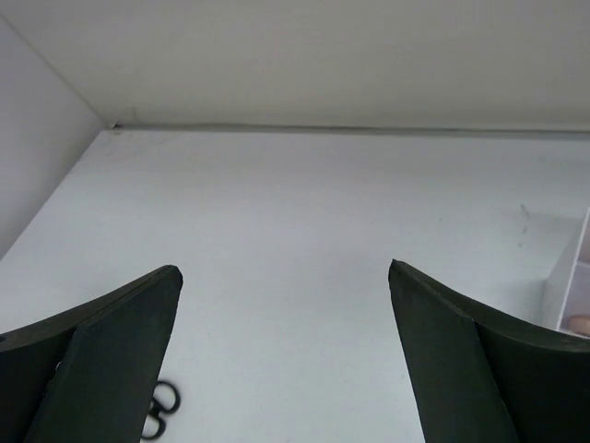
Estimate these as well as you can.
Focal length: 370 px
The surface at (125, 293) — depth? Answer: Approximately 4.2 inches.
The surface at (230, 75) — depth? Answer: Approximately 23.8 inches.
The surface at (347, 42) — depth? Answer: Approximately 19.3 inches.
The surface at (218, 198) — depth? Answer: Approximately 23.4 inches.
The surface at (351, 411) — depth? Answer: Approximately 14.7 inches.
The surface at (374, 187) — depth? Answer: Approximately 20.4 inches.
